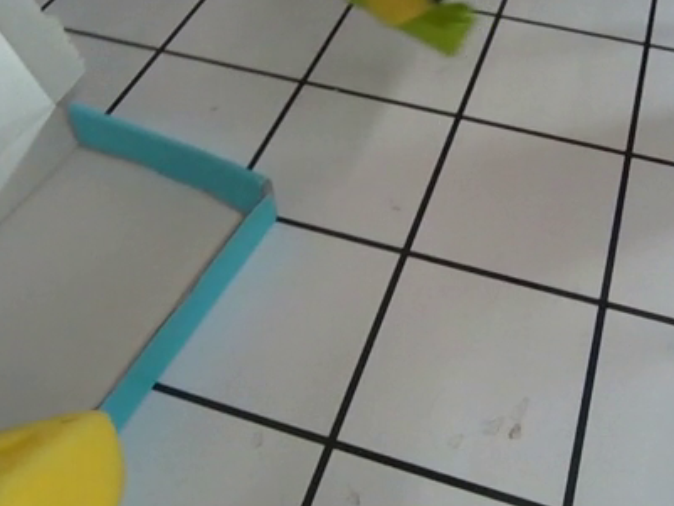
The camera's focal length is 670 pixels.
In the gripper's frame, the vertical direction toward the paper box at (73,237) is down.
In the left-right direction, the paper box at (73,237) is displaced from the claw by 19 cm left.
